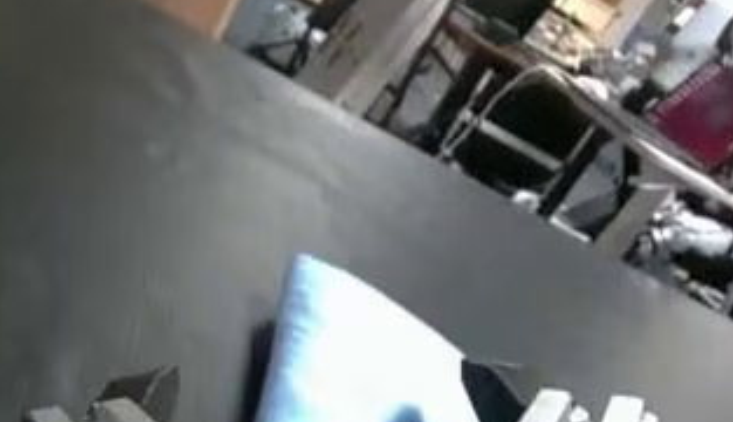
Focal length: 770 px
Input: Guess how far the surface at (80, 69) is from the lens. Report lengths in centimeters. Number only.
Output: 39.4
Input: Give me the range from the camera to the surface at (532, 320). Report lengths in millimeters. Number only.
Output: 446
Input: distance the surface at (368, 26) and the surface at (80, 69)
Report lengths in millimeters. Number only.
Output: 2406
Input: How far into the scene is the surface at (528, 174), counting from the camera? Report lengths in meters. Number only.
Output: 4.133
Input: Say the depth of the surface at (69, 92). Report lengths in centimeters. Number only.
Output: 36.3
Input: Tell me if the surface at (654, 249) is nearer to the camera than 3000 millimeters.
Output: Yes
